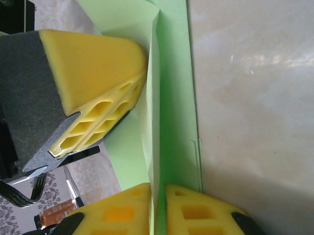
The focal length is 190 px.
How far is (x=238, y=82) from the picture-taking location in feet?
0.183

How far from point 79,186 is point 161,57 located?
428 millimetres

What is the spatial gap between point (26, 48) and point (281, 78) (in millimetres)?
84

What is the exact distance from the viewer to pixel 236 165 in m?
0.063

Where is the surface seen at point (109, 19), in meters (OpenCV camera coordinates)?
(-0.024, -0.050, 0.096)

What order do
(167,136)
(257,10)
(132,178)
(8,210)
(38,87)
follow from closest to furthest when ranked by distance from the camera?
1. (257,10)
2. (38,87)
3. (167,136)
4. (132,178)
5. (8,210)

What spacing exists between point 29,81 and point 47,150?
2.8cm

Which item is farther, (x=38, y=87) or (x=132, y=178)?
(x=132, y=178)

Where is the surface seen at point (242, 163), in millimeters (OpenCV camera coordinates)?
(27, 14, 61)

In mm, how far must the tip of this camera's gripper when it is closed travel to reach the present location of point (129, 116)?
46

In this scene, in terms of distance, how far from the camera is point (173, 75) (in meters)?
0.079

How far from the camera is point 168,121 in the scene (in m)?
0.088

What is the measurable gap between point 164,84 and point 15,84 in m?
0.059

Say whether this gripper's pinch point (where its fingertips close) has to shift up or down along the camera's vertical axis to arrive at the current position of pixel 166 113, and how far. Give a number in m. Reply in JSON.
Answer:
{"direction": "up", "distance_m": 0.038}

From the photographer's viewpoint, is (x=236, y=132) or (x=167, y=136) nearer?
(x=236, y=132)

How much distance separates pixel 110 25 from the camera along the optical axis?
0.097 metres

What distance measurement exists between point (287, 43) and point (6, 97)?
3.73 inches

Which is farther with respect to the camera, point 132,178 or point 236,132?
point 132,178

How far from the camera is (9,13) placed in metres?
0.121

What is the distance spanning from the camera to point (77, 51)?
7.2 centimetres

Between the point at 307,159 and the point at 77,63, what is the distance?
76mm

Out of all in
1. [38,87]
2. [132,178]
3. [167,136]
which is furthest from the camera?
[132,178]

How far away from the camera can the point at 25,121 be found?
2.92 inches

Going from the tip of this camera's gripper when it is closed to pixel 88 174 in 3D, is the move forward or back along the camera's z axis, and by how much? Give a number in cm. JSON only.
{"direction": "forward", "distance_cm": 20.7}

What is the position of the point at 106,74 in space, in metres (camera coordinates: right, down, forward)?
(-0.020, -0.018, 0.074)

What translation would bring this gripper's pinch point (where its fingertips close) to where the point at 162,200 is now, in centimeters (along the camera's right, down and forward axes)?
(0.2, 0.4, -0.1)

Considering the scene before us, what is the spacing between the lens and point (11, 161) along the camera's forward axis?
0.091 meters
